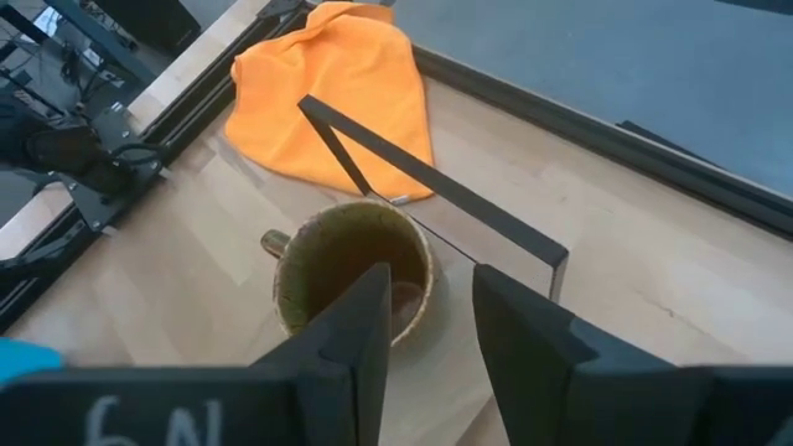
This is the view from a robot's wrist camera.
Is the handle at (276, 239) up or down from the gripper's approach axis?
down

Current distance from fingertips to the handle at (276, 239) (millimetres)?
196 millimetres

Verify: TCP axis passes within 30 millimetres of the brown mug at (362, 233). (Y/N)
N

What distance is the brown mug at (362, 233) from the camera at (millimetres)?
276 millimetres

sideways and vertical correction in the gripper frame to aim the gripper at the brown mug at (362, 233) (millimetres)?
34 millimetres left / 48 millimetres down

